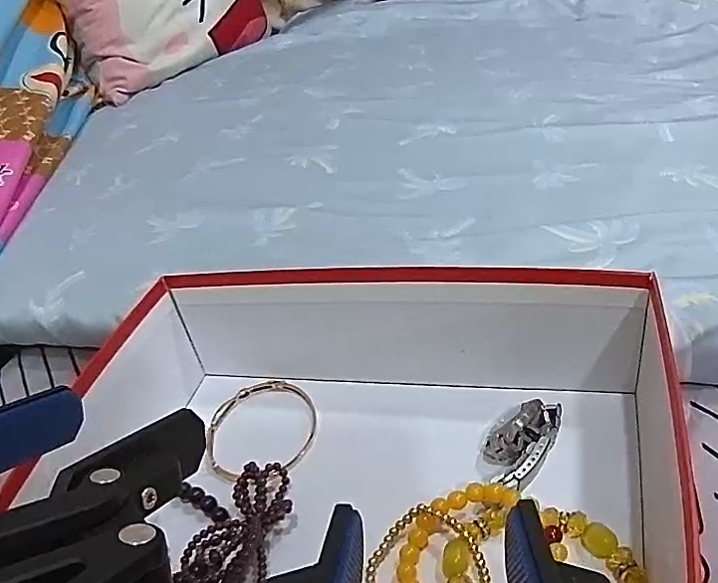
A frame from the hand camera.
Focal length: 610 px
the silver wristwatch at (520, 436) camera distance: 23.7 cm
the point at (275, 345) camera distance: 30.3 cm
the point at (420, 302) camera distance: 26.6 cm
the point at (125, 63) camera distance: 77.5 cm
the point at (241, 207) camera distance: 40.7 cm
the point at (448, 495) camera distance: 22.1 cm
